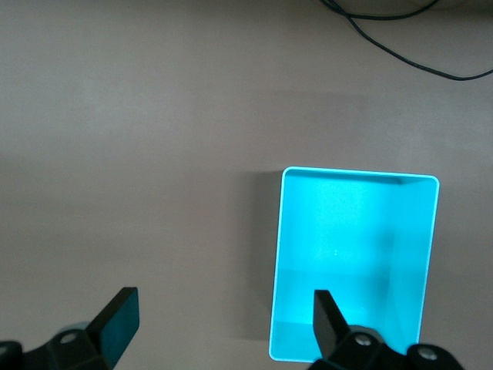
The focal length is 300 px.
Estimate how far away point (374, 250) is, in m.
0.551
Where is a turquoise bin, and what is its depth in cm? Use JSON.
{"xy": [355, 237], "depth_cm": 55.1}
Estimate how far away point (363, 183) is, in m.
0.536
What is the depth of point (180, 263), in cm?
56.0
